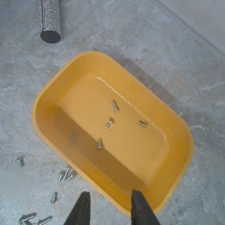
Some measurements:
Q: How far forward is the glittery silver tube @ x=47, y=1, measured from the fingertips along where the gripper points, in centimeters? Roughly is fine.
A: 30 centimeters
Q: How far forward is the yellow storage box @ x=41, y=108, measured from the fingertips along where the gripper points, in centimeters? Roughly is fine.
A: 16 centimeters
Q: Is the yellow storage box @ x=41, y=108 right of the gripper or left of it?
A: left
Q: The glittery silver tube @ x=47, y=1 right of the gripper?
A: no
